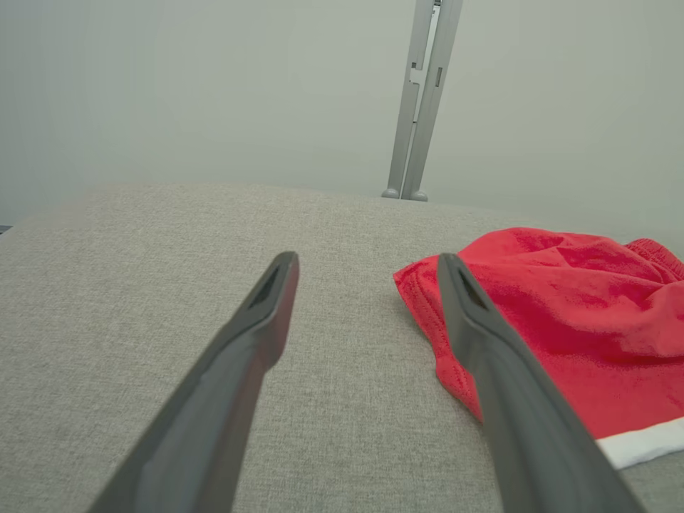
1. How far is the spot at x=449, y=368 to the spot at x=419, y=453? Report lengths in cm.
Looks like 5.6 cm.
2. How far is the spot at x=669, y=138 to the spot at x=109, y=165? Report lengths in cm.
Looks like 122.9 cm.
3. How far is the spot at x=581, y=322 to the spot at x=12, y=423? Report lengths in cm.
Looks like 34.5 cm.
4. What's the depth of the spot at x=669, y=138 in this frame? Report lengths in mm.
Roughly 700 mm from the viewpoint.
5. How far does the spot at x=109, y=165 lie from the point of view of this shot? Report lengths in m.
It's about 0.760 m away.
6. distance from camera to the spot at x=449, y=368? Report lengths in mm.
About 225 mm from the camera.
